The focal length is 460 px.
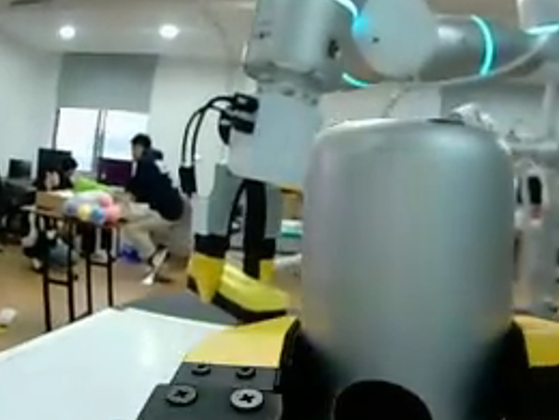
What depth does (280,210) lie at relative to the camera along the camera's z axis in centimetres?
46.5

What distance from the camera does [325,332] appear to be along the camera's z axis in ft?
0.298

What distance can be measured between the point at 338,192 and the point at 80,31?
5.654 m

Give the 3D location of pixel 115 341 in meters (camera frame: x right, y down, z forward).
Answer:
(-0.194, 0.152, 0.485)

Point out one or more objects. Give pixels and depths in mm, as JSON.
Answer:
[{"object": "probe", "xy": [405, 218], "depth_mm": 81}]

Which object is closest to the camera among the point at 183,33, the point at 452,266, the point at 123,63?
the point at 452,266

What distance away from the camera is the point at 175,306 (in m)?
0.657

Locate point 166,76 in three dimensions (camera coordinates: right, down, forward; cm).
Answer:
(-139.1, -148.6, 514.0)

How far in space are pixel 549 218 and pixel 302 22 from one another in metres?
1.986

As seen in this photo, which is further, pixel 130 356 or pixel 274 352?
pixel 130 356

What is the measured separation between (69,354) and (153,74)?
17.191ft

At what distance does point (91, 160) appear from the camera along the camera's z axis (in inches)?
210.53

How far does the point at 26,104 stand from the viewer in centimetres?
510.4

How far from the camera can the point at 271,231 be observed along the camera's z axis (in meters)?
0.466

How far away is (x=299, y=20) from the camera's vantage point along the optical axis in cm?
36.8

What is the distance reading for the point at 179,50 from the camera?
504.0cm

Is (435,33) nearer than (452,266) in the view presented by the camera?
No

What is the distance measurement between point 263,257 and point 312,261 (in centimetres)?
37.3
